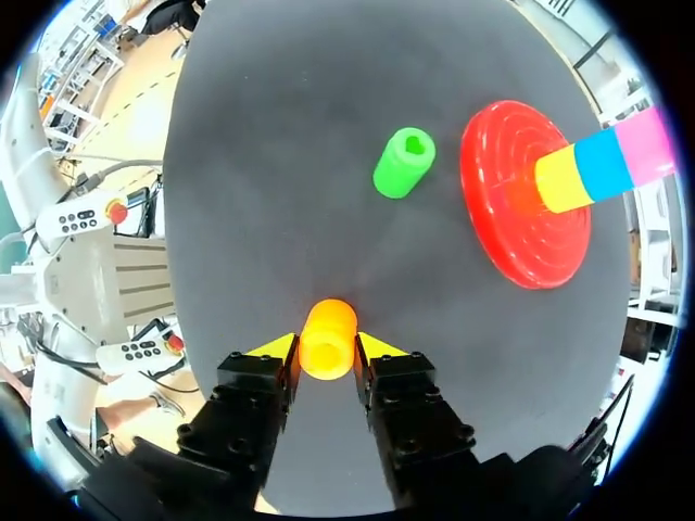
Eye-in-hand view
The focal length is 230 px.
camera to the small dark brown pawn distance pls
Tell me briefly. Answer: This photo doesn't show any small dark brown pawn.
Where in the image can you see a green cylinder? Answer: <404, 162>
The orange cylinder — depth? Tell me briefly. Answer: The orange cylinder sits 9.0 centimetres from the camera.
